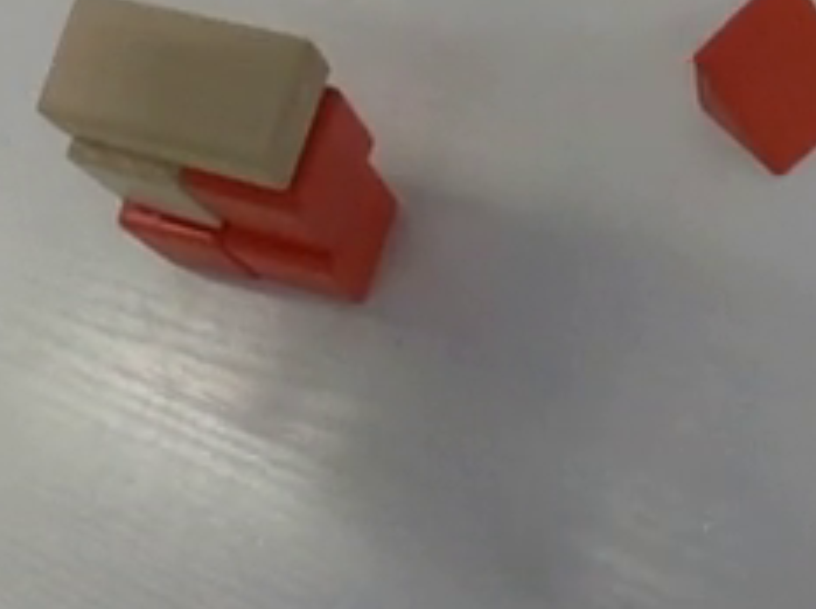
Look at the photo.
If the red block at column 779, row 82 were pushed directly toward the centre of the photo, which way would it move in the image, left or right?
Left

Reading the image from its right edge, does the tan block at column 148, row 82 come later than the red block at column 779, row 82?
Yes

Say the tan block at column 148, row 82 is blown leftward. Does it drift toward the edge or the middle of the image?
The edge

